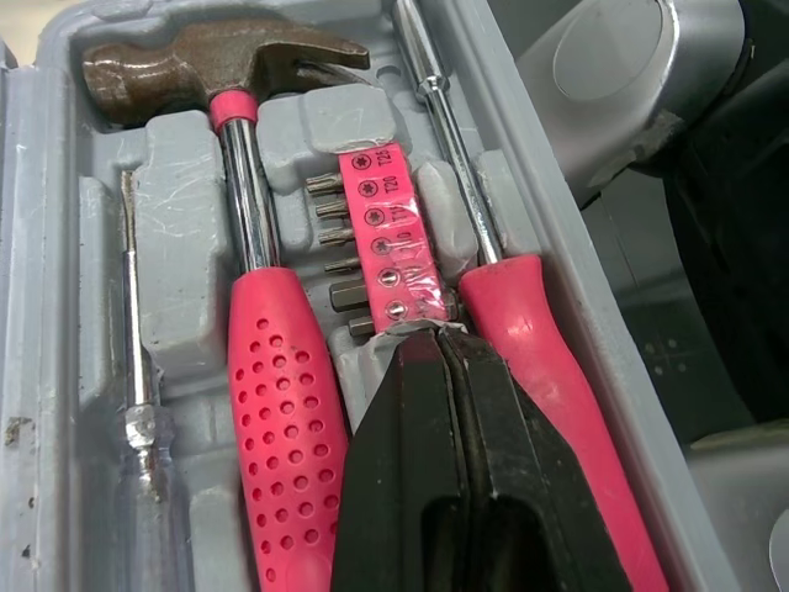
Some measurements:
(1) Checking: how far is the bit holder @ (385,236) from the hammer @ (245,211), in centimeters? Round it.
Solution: 3 centimeters
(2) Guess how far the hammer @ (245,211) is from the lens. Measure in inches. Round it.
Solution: 4 inches
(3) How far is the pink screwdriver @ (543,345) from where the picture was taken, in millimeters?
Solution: 97 millimeters
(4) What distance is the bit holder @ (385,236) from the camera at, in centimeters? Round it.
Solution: 11 centimeters
